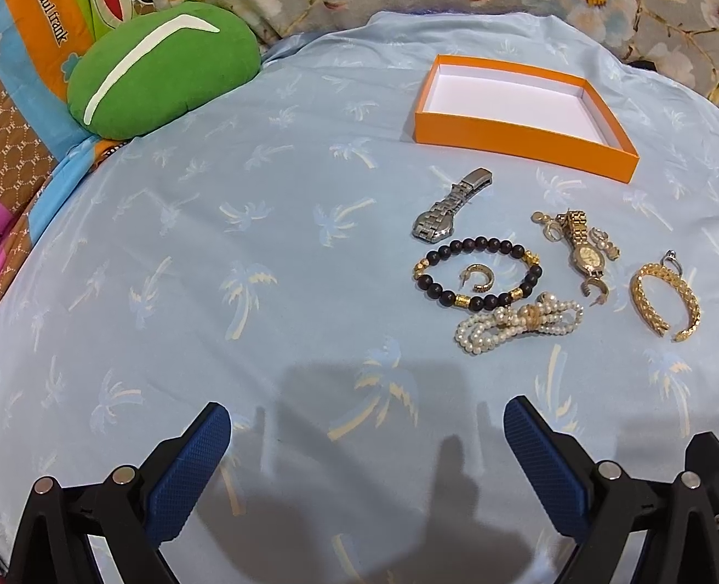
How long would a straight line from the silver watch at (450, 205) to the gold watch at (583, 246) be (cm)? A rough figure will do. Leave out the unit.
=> 9
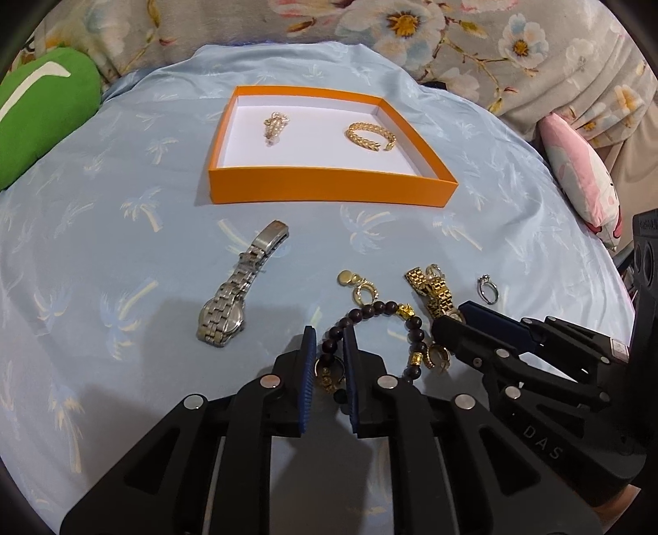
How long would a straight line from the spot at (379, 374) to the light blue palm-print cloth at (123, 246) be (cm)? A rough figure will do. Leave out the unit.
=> 18
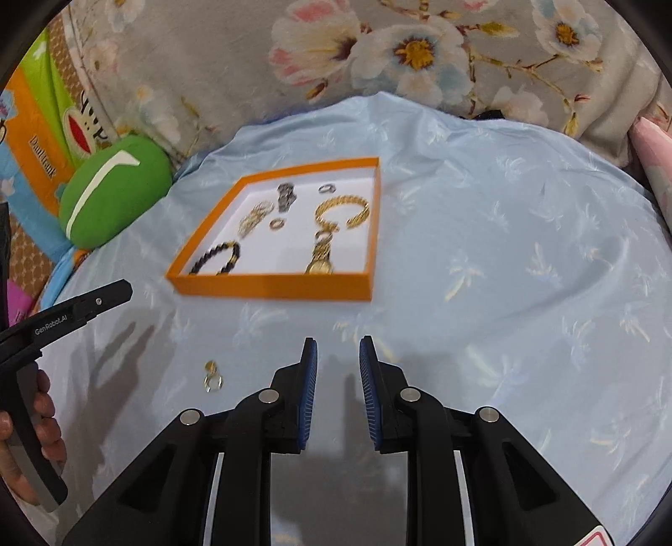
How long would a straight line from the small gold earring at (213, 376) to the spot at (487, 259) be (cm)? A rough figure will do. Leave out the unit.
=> 25
